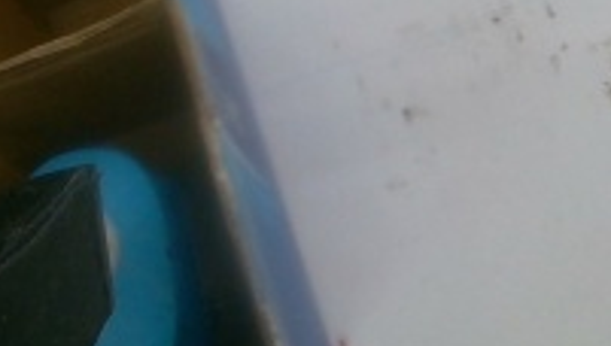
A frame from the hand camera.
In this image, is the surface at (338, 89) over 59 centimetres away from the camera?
No.

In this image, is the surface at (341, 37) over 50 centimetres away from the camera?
No.

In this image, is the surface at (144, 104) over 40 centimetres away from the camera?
No.

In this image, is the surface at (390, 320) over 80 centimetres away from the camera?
No.

